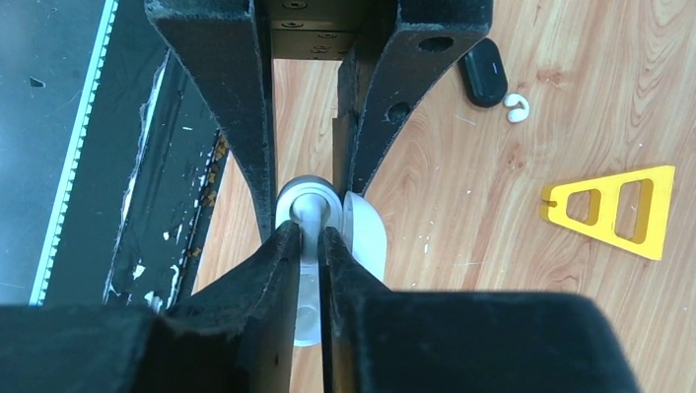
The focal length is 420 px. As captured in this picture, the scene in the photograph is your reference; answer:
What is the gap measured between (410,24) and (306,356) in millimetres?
397

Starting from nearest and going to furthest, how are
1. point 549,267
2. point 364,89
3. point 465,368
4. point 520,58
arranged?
point 465,368 → point 364,89 → point 520,58 → point 549,267

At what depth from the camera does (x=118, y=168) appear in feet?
1.259

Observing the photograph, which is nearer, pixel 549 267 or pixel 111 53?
pixel 111 53

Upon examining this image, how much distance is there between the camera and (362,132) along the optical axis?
12.9cm

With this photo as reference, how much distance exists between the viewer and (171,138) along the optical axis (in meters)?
0.389

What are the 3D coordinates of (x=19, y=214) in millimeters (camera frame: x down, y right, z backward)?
(17, -309, -379)

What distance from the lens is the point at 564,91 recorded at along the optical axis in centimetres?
42.5

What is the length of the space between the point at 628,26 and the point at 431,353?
510mm

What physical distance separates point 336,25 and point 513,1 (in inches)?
14.04

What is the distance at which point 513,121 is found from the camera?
418 millimetres

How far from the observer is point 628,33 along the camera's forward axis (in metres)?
0.426

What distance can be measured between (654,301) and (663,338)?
42 millimetres

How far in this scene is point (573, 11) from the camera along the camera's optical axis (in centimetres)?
41.7

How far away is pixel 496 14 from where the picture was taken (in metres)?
0.409

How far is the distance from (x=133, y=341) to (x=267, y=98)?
0.091 metres

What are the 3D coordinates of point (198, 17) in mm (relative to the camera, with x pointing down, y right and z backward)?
(-35, -29, -79)

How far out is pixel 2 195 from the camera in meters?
0.375

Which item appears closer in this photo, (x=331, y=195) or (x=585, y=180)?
(x=331, y=195)

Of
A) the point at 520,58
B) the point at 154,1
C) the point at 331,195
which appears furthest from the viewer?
the point at 520,58

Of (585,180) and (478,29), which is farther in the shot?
(585,180)

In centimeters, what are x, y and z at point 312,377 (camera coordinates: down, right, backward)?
(18.3, -3.7, -43.2)
